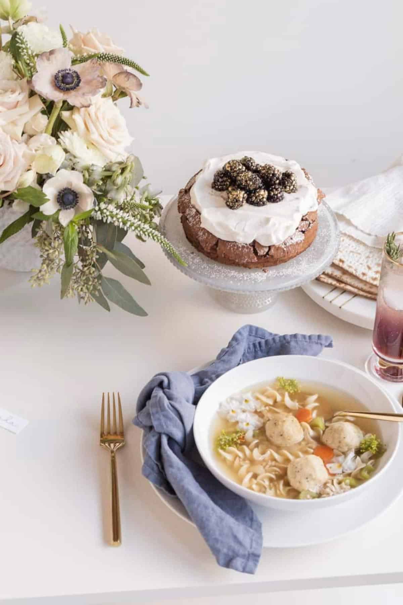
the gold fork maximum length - 0.2m
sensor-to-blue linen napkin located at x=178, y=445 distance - 1.3m
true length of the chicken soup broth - 0.2m
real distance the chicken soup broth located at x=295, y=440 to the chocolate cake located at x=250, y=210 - 0.4m
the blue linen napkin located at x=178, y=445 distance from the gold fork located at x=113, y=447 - 0.1m
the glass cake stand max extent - 0.2m
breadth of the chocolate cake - 0.2m
